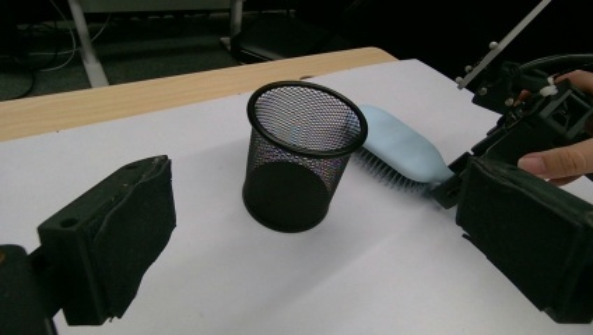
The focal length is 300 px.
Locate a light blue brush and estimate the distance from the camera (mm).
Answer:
(402,150), 311 mm

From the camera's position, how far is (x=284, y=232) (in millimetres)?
262

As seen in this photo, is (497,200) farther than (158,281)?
No

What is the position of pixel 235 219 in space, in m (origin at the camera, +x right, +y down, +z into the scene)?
(-0.051, 0.046, 0.262)

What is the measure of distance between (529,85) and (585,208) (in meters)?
0.222

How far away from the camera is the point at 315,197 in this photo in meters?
0.237

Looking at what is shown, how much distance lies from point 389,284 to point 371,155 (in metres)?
0.158

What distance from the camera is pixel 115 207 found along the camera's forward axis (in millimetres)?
66

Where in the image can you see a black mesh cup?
[304,158]

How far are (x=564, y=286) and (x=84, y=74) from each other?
169.9 centimetres

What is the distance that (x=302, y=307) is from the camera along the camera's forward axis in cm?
22.1

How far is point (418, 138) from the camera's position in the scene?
1.085 feet

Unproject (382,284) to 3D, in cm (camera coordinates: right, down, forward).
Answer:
(7.2, 9.6, 24.6)

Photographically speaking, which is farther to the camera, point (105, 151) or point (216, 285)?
point (105, 151)

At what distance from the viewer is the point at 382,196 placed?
1.040ft

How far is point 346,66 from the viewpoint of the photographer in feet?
1.850

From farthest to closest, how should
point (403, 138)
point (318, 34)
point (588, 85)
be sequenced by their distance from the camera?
point (318, 34), point (403, 138), point (588, 85)

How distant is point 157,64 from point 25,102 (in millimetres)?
1345

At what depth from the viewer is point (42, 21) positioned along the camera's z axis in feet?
4.863
